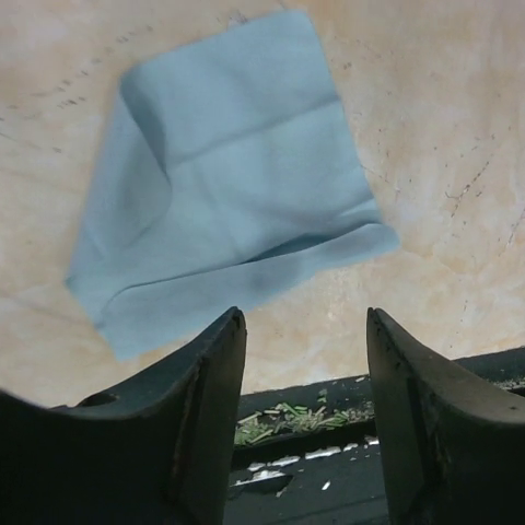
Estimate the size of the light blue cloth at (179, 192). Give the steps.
Actual size ≈ 11.9 cm
Edges: (80, 233), (346, 124)
Apparent size = √((346 - 80)² + (233 - 124)²) = 287 px
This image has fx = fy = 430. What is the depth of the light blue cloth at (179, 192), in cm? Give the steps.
Depth = focal length · actual size / apparent size = 430 · 11.9 / 287 = 17.8 cm
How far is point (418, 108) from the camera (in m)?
0.194
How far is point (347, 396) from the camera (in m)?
0.239
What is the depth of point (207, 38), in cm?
16.2
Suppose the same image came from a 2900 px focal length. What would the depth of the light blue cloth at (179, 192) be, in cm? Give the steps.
Depth = focal length · actual size / apparent size = 2900 · 11.9 / 287 = 120.2 cm
